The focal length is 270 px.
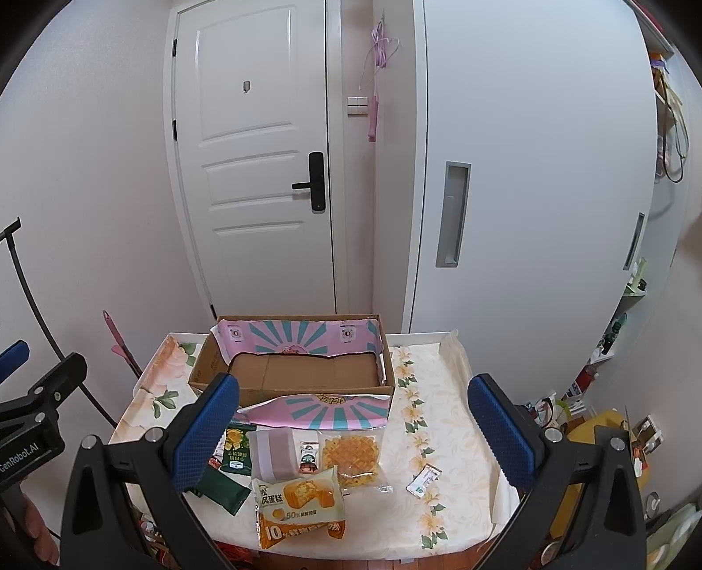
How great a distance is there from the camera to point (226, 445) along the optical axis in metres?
0.339

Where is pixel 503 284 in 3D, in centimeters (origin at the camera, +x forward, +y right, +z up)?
(52.3, 33.0, 0.5)

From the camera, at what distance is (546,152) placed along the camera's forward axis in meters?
0.372

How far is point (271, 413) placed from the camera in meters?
0.367

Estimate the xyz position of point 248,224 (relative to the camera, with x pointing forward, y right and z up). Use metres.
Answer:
(1.247, -0.502, 0.299)

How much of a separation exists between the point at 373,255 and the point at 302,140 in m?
0.652

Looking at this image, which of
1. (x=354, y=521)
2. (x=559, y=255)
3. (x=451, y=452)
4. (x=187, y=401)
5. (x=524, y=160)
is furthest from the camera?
(x=559, y=255)

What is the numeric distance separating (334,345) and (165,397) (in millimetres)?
373

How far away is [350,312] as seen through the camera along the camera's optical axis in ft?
5.008

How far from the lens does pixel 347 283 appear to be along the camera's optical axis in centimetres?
142.8

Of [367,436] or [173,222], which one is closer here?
[367,436]

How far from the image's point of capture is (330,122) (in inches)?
40.01

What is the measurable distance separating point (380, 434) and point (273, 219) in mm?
1099

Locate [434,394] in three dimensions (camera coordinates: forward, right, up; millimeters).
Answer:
(448, 153, -197)

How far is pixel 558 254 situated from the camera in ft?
1.597

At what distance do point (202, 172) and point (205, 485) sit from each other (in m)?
1.283

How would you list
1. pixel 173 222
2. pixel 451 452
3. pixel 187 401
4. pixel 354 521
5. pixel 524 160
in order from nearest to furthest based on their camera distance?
pixel 354 521
pixel 451 452
pixel 524 160
pixel 187 401
pixel 173 222

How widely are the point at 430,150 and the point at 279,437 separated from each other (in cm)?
50.3

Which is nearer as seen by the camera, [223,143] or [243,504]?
[243,504]

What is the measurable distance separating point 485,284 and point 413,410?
0.971ft

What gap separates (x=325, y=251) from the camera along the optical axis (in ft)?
4.351

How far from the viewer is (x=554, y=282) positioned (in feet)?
1.725

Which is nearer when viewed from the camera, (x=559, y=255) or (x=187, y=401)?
(x=187, y=401)
